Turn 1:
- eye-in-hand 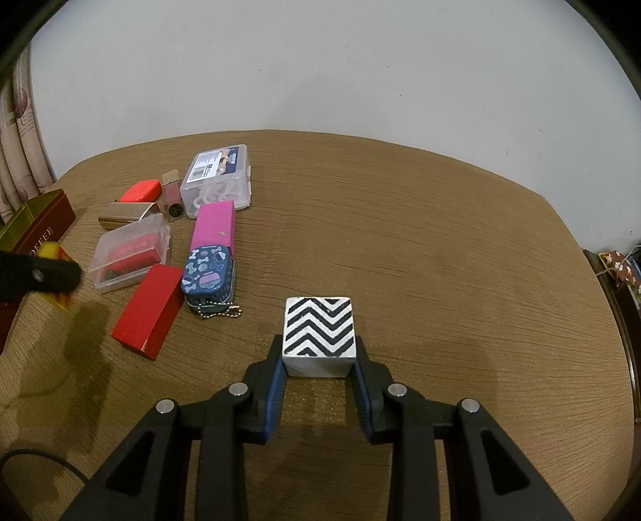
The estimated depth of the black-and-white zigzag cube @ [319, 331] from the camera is 4.1 inches.
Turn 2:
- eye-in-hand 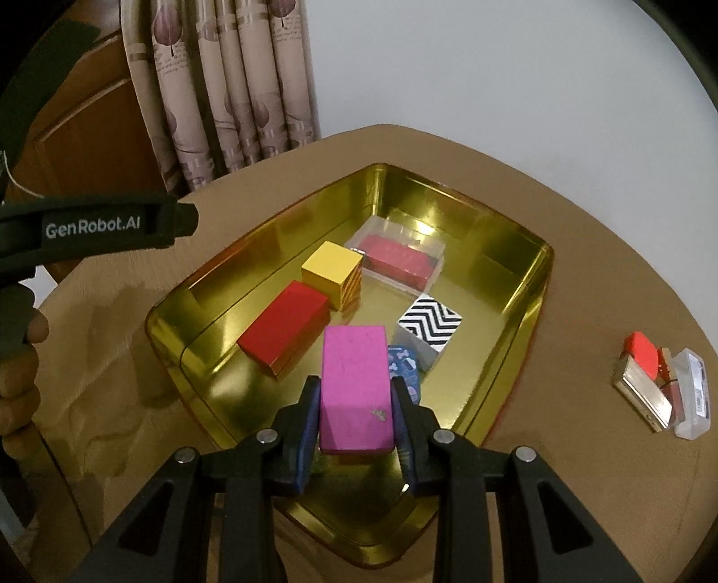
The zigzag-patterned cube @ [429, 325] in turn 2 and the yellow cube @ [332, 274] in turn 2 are 2.8 inches apart.
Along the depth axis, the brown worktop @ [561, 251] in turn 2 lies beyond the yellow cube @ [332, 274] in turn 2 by 2.4 inches.
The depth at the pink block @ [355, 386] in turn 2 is 4.4 inches.
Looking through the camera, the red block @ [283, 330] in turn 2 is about 6.6 inches away.
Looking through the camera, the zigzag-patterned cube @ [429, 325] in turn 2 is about 5.9 inches away.
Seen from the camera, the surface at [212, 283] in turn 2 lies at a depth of 6.9 inches.
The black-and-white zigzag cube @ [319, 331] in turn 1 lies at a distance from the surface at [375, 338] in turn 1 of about 1.5 inches.
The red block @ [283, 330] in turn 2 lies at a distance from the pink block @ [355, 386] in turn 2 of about 3.0 inches.
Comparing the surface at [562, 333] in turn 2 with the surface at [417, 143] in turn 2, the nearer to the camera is the surface at [562, 333] in turn 2.
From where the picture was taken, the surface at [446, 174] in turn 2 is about 12.7 inches away.
